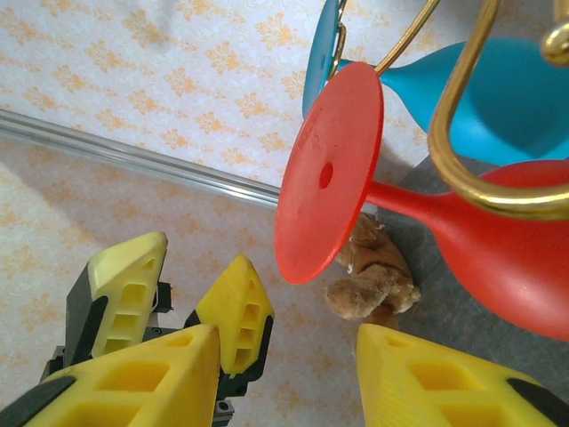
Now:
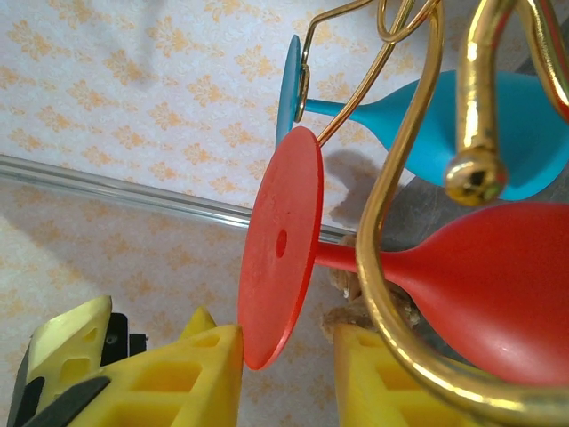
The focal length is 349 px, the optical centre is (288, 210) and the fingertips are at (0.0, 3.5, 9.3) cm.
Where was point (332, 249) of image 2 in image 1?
[377, 186]
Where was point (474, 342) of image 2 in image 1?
[494, 280]
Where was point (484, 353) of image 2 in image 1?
[502, 291]
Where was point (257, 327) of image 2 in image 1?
[296, 256]
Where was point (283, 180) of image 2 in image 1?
[329, 117]
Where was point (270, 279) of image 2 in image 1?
[312, 210]
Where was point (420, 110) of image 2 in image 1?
[478, 47]
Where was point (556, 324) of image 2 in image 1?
out of view
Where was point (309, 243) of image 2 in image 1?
[366, 168]
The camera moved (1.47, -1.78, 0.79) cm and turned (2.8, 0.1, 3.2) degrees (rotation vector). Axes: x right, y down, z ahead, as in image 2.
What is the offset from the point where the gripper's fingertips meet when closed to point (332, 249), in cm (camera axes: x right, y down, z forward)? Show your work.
Same point in image 1: (377, 186)
Lens distortion: small
With the camera's turn undone = (377, 186) rotated by (-2.8, -0.1, -3.2) degrees = (375, 198)
Shift in y = 198 − 249 = -51 px
Pixels from centre = 198 − 210 = -12 px
Depth = (focal length × move down − pixels from centre × move ahead) / shift = (349 × (-1.78) − (-12) × 0.79) / (-51) = (-621.22 − (-9.48)) / (-51) = -611.74 / (-51) = 12.0 cm
Right of the camera = (x − centre x) × depth / focal length = (332 − 288) × 12.0 / 349 = 1.5 cm
Down from the camera = (y − centre y) × depth / focal length = (249 − 210) × 12.0 / 349 = 1.3 cm
Offset = (right, down, depth) − fingertips = (1.5, 1.3, 12.0) − (0.0, 3.5, 9.3) = (1.5, -2.2, 2.7) cm
Is that point where the fingertips would close? no
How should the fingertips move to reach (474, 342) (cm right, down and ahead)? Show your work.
Same point in image 1: (494, 280)
Lens distortion: small
With the camera's turn undone = (494, 280) rotated by (-2.8, -0.1, -3.2) degrees = (499, 286)
Shift in y = 286 − 342 = -56 px
Pixels from centre = 286 − 210 = 76 px
Depth = (focal length × move down − pixels from centre × move ahead) / shift = (349 × (-1.78) − 76 × 0.79) / (-56) = (-621.22 − 60.04) / (-56) = -681.26 / (-56) = 12.2 cm
Right of the camera = (x − centre x) × depth / focal length = (474 − 288) × 12.2 / 349 = 6.5 cm
Down from the camera = (y − centre y) × depth / focal length = (342 − 210) × 12.2 / 349 = 4.6 cm
Offset = (right, down, depth) − fingertips = (6.5, 4.6, 12.2) − (0.0, 3.5, 9.3) = (6.5, 1.1, 2.9) cm
Is that point where the fingertips would close? no
